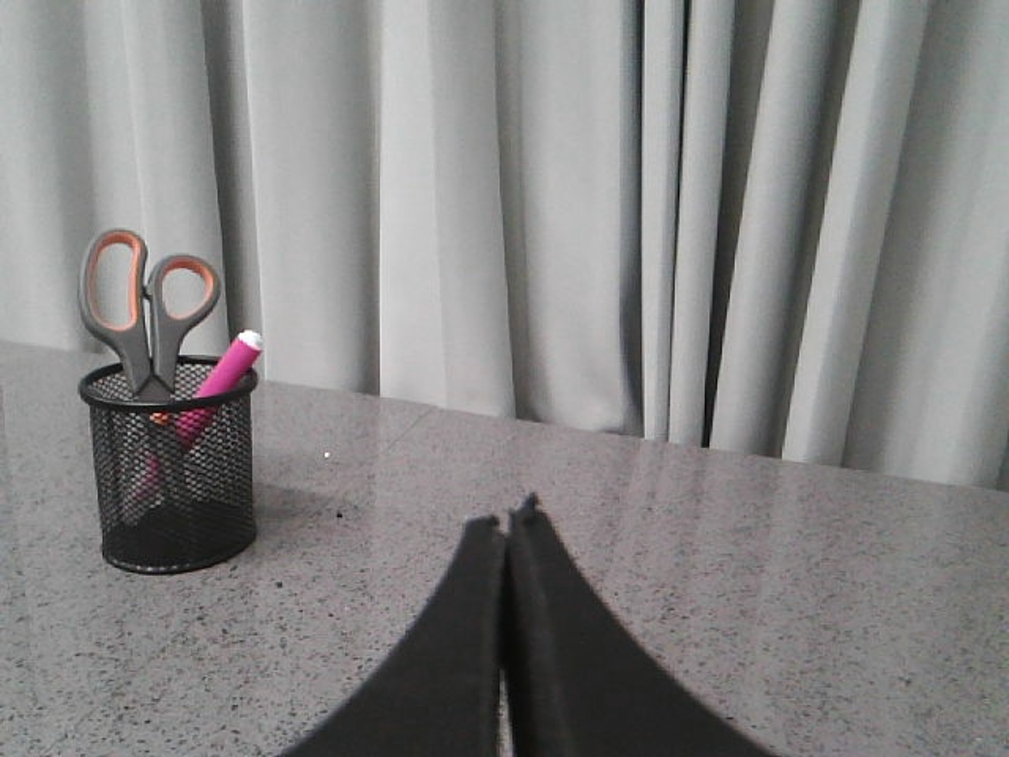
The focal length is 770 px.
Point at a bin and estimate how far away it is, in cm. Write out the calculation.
Pixel: (171, 464)
Edge pixels: (169, 401), (187, 570)
Size in pixels = √((187 − 169)² + (570 − 401)²) = 170 px
Actual size ≈ 9.6 cm
Depth = focal length × actual size ÷ size in pixels = 770 × 9.6 ÷ 170 = 43.5 cm
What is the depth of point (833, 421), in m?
0.635
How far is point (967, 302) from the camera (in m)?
0.587
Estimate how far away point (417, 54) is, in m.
0.621
